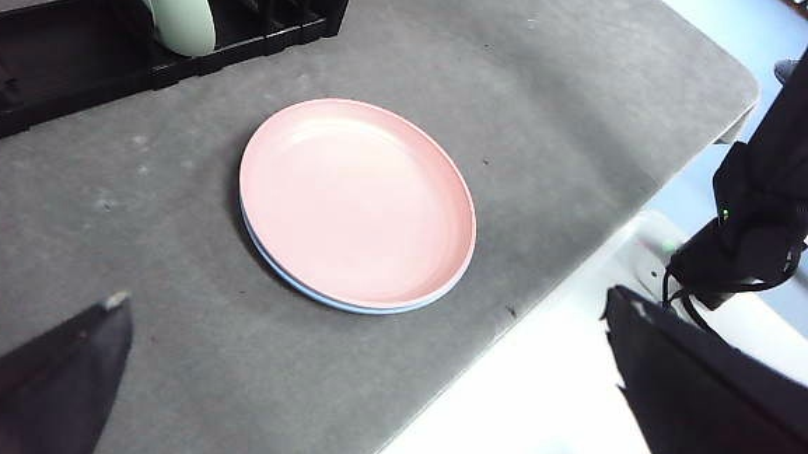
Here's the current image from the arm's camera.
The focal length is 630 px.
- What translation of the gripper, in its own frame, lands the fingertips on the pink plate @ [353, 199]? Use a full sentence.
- Shift 1.6 centimeters to the left, 15.5 centimeters down and 39.2 centimeters forward.
